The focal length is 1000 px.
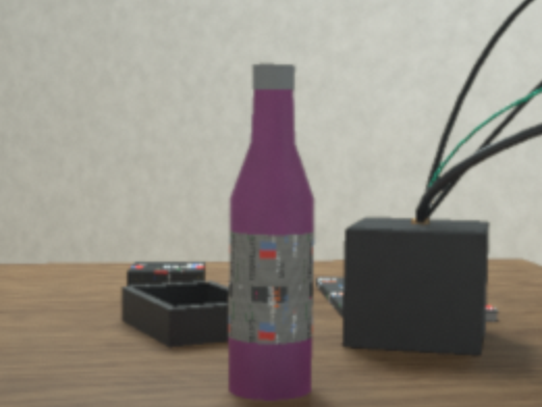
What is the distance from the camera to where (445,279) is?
0.828 metres

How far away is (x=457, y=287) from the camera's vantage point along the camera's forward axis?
0.826 m

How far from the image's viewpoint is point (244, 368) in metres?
0.696

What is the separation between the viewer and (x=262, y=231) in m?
0.683

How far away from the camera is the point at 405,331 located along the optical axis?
33.06 inches

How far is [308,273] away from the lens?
2.292 ft

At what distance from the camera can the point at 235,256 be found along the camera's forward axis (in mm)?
697

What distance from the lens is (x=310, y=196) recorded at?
69.8cm

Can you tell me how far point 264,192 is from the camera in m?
0.682
